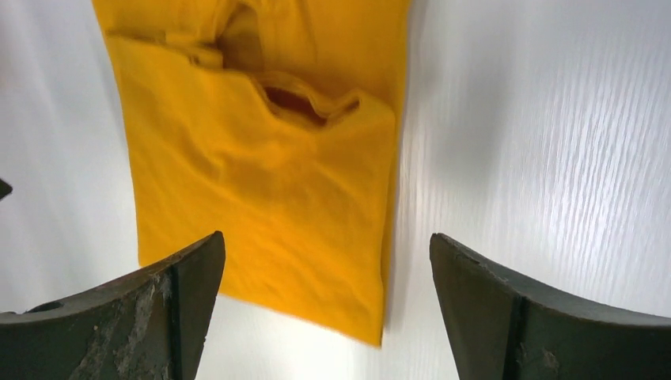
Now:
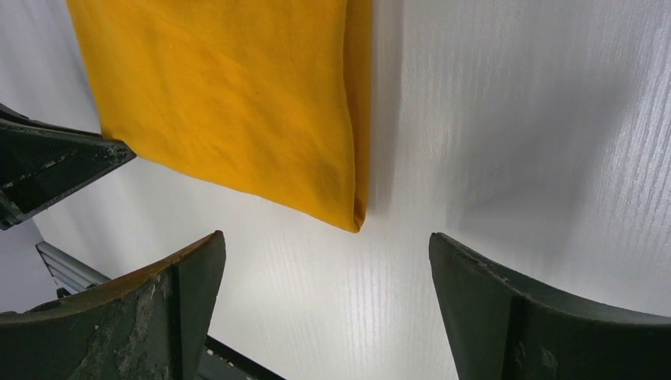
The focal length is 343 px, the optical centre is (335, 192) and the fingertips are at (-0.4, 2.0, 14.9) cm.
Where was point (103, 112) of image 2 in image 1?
[143, 247]
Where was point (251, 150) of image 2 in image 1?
[297, 288]
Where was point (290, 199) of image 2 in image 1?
[326, 322]
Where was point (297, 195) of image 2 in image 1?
[332, 319]
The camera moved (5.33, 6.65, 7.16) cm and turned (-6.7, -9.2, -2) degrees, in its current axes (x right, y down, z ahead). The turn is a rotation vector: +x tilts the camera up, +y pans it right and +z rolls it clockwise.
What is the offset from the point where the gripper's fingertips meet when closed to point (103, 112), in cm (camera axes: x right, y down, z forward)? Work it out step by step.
Same point in image 1: (143, 247)
Lens distortion: small
Corrected for the turn = (143, 247) rotated by (6.7, 9.2, 2) degrees = (210, 199)
Parallax in x = 210 − 103 = 107 px
Pixels from centre = 210 − 335 = -125 px
Depth = (focal length × move right − pixels from centre × move ahead) / parallax = (343 × 5.33 − (-125) × 7.16) / 107 = (1828.19 − (-895)) / 107 = 2723.19 / 107 = 25.5 cm
Right of the camera ≈ -17.6 cm
Down from the camera ≈ -6.0 cm
Offset = (right, down, depth) − fingertips = (-17.6, -6.0, 25.5) − (-0.4, 2.0, 14.9) = (-17.2, -8.0, 10.6) cm
Would closing now pinch that exact spot? no
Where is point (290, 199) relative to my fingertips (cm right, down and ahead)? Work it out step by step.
Same point in image 1: (326, 322)
Lens distortion: small
Corrected for the turn = (326, 322) rotated by (6.7, 9.2, 2) degrees = (377, 279)
Parallax in x = 377 − 290 = 87 px
Pixels from centre = 377 − 335 = 42 px
Depth = (focal length × move right − pixels from centre × move ahead) / parallax = (343 × 5.33 − 42 × 7.16) / 87 = (1828.19 − 300.72) / 87 = 1527.47 / 87 = 17.6 cm
Right of the camera = (x − centre x) × depth / focal length = (290 − 335) × 17.6 / 343 = -2.3 cm
Down from the camera = (y − centre y) × depth / focal length = (199 − 192) × 17.6 / 343 = 0.4 cm
Offset = (right, down, depth) − fingertips = (-2.3, 0.4, 17.6) − (-0.4, 2.0, 14.9) = (-1.9, -1.6, 2.7) cm
Would closing now pinch that exact spot? no
